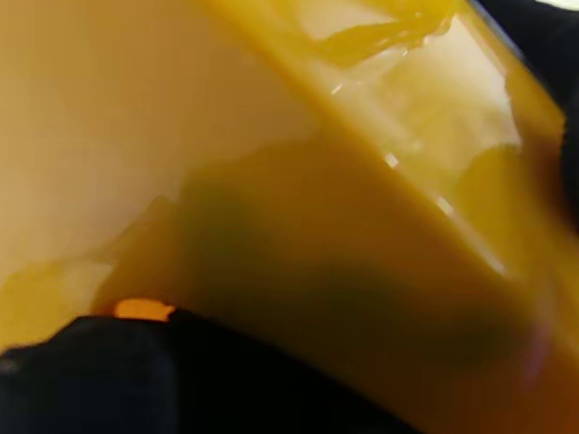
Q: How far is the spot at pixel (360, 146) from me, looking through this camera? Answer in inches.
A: 2.4 in
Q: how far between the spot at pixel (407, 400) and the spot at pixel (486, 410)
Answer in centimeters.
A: 1.1 cm
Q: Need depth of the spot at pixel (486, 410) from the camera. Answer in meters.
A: 0.071 m
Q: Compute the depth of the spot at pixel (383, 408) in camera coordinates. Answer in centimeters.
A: 7.7 cm
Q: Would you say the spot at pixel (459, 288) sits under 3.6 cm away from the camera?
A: no
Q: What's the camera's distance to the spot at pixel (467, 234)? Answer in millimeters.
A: 62 mm
